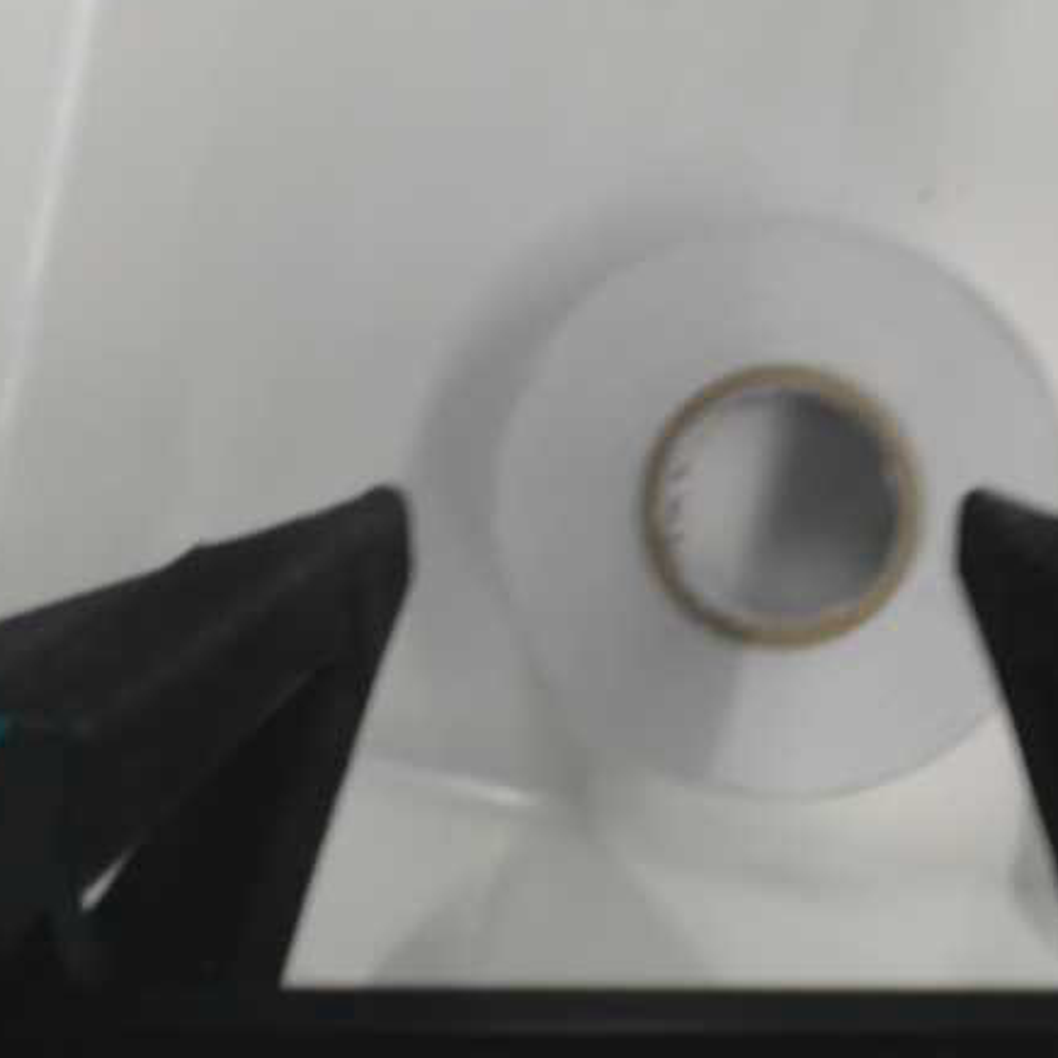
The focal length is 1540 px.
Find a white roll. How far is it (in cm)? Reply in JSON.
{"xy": [673, 687], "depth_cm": 19.5}
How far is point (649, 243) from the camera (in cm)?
21.9
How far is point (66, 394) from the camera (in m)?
0.227
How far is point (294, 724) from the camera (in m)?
0.142
